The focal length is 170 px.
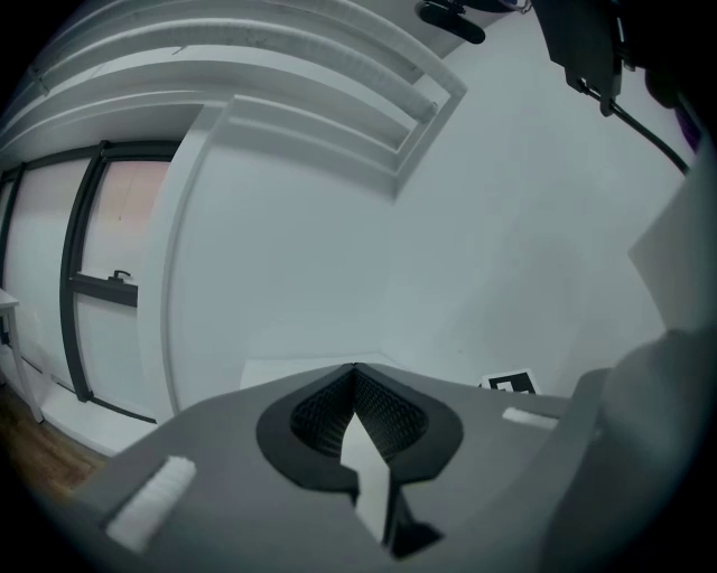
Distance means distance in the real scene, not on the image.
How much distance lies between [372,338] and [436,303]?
0.37m

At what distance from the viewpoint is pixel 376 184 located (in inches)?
32.56

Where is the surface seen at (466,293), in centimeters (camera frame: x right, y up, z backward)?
(35.7, -3.3, -50.0)

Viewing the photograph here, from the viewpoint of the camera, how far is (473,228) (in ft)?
1.64

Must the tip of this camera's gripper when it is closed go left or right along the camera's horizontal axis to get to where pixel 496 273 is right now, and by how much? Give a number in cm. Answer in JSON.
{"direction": "right", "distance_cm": 40.5}

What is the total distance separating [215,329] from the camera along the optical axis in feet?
1.64

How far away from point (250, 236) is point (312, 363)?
0.54m

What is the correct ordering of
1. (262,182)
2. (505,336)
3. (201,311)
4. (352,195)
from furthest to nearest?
1. (352,195)
2. (262,182)
3. (201,311)
4. (505,336)

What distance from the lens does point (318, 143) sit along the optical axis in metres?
0.67

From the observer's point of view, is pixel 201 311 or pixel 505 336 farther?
pixel 201 311

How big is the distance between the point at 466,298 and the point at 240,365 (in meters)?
0.85

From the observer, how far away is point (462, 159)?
1.748 ft

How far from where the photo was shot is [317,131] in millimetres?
659

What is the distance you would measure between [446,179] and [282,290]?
0.81 metres

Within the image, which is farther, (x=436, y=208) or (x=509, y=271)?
(x=436, y=208)

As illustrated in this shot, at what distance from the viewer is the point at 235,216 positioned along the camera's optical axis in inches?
20.76

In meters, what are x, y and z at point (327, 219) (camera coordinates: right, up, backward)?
(-0.131, 0.278, -0.703)

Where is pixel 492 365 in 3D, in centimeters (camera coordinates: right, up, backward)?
(38.8, -23.7, -38.5)

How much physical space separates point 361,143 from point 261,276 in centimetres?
86.2

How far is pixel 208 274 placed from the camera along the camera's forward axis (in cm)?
49.0

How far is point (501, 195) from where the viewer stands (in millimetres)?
409

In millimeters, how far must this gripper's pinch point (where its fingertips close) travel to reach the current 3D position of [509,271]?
514

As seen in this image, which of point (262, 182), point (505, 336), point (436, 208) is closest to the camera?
point (505, 336)

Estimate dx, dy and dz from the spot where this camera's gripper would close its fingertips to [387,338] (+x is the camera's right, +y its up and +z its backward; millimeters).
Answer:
(136, -219, -698)

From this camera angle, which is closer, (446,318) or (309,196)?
(446,318)

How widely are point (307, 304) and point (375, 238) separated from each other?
0.45m

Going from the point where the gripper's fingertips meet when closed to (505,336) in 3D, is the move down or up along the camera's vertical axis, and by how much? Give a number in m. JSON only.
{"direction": "down", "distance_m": 0.093}
